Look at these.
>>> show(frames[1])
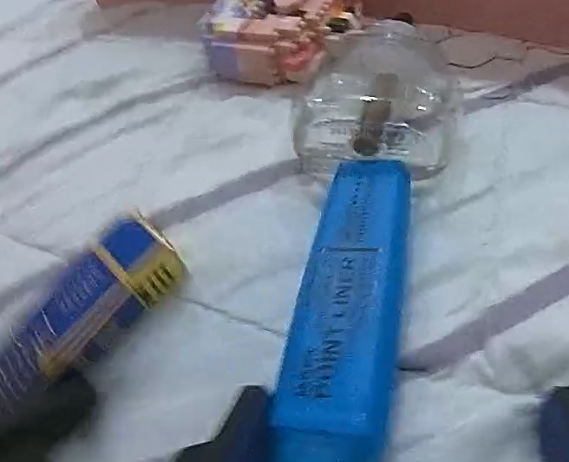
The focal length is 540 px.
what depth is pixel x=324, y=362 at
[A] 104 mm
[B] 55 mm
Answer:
[A]
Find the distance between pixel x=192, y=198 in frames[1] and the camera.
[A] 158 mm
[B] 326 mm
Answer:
[A]
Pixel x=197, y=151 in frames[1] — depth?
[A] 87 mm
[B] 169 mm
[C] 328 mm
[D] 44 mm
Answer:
[B]
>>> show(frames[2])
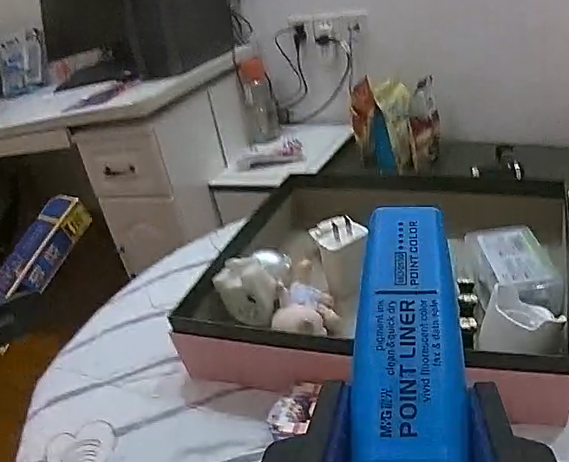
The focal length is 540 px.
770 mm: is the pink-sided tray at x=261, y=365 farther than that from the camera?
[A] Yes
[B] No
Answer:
[B]
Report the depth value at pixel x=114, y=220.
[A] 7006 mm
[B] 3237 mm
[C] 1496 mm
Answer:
[C]
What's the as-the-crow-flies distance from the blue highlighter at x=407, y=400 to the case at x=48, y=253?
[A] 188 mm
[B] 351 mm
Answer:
[A]
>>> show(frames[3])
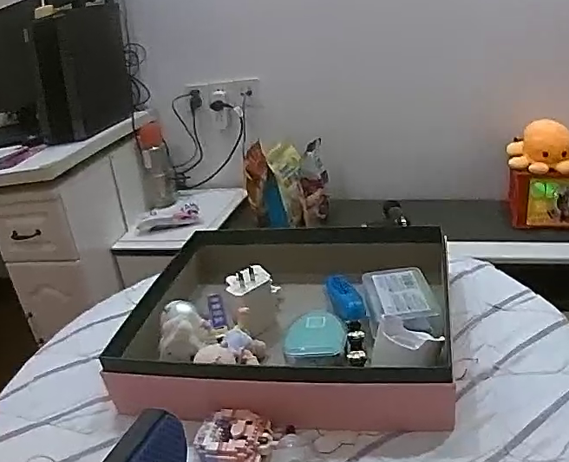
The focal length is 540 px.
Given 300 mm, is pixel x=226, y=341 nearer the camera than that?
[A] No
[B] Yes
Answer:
[A]
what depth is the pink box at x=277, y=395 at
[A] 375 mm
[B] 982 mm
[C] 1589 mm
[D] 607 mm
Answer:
[A]
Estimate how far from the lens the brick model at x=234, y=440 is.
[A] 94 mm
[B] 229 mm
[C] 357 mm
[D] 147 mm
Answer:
[C]
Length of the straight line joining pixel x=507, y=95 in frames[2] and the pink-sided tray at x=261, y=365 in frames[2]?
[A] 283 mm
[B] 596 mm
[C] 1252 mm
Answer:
[C]
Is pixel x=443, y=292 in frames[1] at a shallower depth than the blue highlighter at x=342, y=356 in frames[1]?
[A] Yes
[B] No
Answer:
[B]
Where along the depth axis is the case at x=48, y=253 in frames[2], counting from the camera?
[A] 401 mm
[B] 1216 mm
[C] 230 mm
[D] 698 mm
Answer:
[C]
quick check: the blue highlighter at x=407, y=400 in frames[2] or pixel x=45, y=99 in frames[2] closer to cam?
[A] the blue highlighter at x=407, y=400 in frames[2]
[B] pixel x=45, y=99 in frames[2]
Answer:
[A]
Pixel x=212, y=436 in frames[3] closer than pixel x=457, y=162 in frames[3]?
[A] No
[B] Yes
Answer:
[B]
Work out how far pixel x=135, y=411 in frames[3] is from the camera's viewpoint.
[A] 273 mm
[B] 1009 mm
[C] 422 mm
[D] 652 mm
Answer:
[C]
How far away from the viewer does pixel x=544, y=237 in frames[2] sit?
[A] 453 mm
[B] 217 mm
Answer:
[A]
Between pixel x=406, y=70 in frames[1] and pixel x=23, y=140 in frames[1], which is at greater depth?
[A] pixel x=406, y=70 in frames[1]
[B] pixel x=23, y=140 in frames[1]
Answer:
[B]
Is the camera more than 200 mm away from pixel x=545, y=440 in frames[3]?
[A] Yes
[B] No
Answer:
[A]
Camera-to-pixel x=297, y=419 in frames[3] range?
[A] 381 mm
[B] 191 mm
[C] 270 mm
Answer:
[A]
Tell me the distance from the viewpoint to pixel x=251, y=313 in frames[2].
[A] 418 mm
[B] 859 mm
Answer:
[A]
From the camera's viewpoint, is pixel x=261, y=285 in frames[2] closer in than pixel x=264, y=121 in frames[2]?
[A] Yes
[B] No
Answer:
[A]
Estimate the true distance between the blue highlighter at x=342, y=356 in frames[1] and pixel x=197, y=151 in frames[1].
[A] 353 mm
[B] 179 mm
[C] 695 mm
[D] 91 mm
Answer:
[D]
